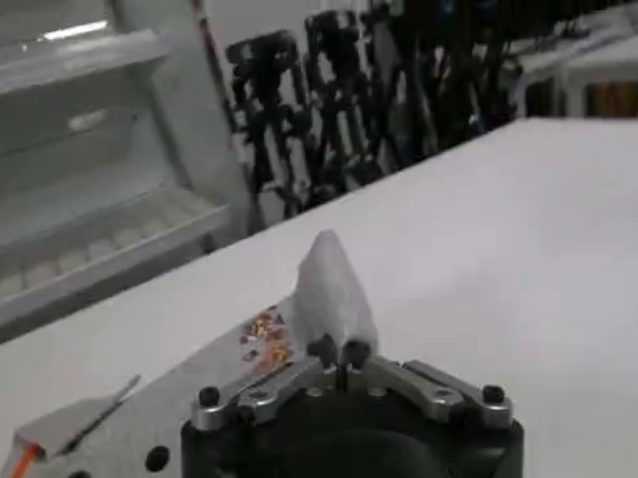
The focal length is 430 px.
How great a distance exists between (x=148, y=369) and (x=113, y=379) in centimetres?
3.2

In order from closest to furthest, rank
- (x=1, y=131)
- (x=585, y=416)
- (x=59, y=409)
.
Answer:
(x=585, y=416) < (x=59, y=409) < (x=1, y=131)

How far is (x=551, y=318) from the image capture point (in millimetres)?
323

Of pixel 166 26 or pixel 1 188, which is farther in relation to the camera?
pixel 1 188

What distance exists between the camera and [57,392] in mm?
372

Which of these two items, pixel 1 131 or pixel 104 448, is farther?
pixel 1 131

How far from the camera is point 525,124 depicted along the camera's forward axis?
802 mm

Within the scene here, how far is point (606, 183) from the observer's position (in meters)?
0.507

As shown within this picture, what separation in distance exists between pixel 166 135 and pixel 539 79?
1.264 metres

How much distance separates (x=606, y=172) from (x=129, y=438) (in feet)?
1.924

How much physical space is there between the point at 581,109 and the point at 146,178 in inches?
54.11

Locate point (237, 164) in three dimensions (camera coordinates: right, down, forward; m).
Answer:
(-0.163, -0.148, 0.853)

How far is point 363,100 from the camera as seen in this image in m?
1.355

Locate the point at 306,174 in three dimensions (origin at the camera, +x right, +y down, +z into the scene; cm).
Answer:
(-3.5, -17.2, 115.3)

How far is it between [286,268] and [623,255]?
32.3 centimetres

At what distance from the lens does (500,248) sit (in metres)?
0.428

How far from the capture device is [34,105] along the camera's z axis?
101.1cm

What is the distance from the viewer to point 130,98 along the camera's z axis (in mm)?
1123

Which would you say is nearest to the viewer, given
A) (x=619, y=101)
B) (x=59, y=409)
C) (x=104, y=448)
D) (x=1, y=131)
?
(x=104, y=448)

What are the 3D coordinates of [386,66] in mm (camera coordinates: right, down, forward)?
(226, -576, 1443)

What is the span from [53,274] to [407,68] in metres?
1.146

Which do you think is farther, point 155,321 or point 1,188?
point 1,188

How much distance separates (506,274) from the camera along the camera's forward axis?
0.386 metres
